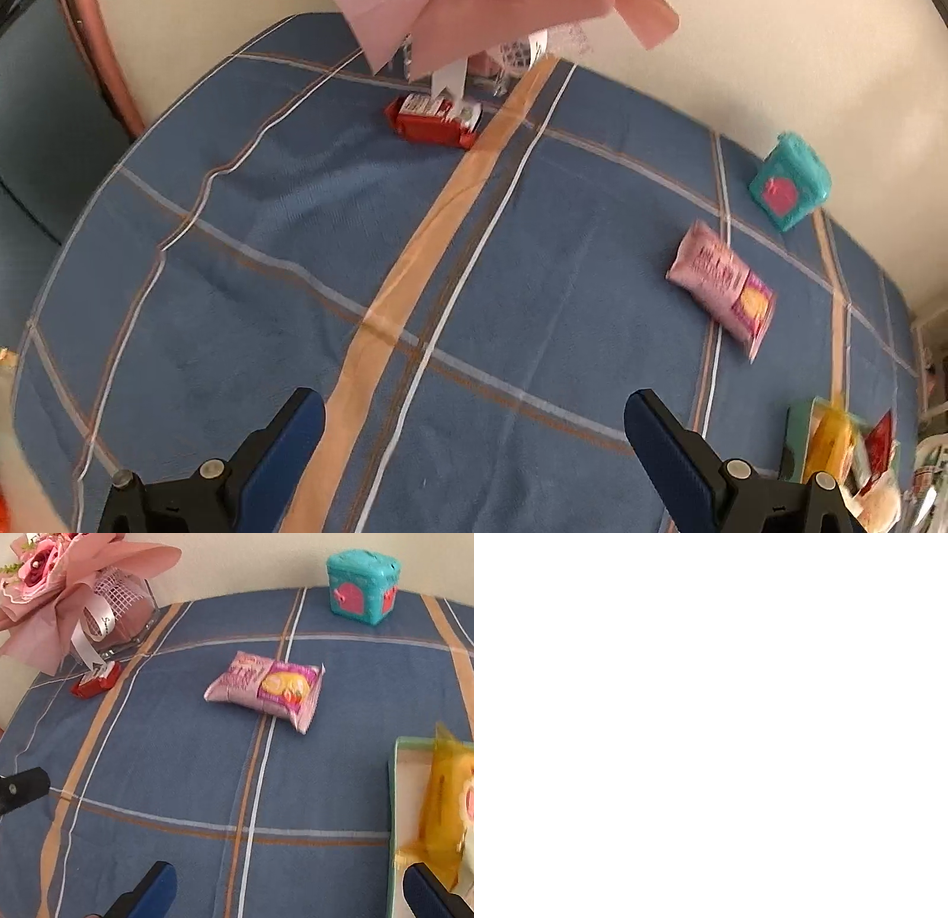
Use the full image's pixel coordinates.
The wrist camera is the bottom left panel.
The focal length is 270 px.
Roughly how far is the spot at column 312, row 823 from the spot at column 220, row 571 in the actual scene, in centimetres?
About 42.9 cm

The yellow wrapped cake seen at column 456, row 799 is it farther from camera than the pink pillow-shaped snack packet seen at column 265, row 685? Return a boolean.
False

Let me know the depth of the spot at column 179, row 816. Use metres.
About 0.216 m

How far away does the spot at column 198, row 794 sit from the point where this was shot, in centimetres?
About 22.4 cm

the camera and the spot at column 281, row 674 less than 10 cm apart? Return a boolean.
False

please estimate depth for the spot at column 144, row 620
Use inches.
About 17.2 in

